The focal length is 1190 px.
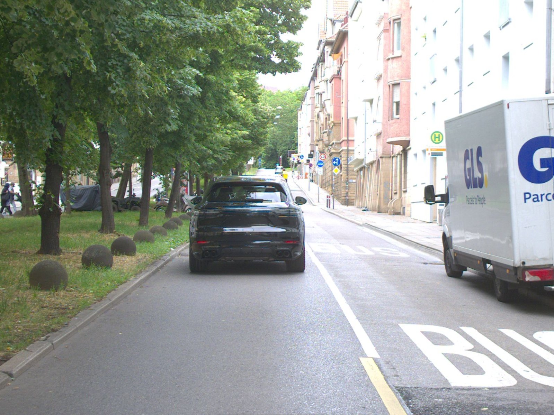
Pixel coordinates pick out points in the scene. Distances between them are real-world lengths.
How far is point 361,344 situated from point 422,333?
46.1 inches

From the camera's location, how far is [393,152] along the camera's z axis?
66123mm

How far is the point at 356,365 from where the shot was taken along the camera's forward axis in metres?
10.6

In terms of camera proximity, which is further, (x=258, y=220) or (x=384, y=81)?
(x=384, y=81)

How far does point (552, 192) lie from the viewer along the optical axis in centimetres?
1488

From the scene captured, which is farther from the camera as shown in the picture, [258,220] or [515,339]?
[258,220]

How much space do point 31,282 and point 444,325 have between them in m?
5.45

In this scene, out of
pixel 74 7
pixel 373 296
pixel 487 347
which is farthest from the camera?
pixel 373 296

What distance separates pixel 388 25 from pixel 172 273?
5081 cm

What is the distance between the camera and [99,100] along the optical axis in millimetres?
20300

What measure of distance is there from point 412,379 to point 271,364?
4.41 ft

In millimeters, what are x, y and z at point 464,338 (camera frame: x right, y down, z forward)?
(2006, 1391, 12693)

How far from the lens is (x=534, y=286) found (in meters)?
15.0

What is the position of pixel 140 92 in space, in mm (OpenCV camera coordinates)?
(-2328, -1939, 20156)

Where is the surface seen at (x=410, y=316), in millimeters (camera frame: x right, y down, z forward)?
(1633, 1334, 14541)

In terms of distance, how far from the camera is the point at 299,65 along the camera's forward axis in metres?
34.9

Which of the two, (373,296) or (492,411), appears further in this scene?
(373,296)

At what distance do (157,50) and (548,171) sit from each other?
7.49 m

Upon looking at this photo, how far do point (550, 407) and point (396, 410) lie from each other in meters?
1.21

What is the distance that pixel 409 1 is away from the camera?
58.8 m

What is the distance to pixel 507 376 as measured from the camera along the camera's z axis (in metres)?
10.2

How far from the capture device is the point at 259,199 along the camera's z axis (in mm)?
19332

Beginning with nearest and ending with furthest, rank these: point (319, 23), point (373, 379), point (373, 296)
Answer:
point (373, 379) < point (373, 296) < point (319, 23)
